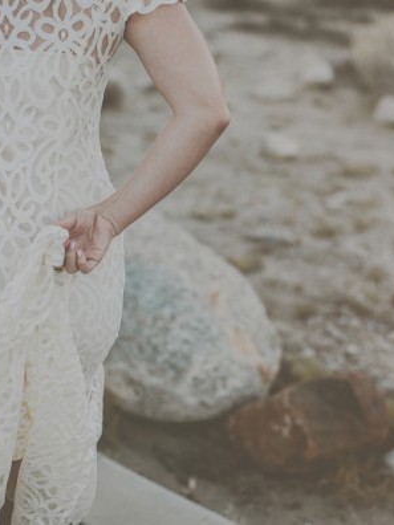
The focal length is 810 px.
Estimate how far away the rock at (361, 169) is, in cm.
652.0
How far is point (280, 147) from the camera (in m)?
6.771
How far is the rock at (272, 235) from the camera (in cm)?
527.3
